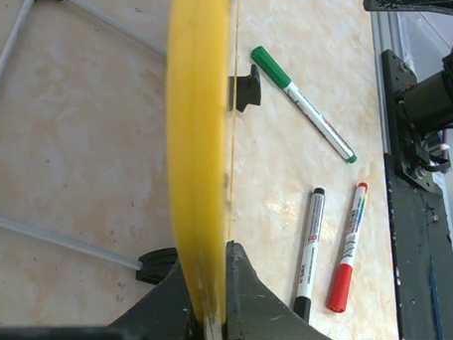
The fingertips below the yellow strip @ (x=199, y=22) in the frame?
Yes

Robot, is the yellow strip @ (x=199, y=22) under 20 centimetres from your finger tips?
Yes

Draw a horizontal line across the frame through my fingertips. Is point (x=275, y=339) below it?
Yes

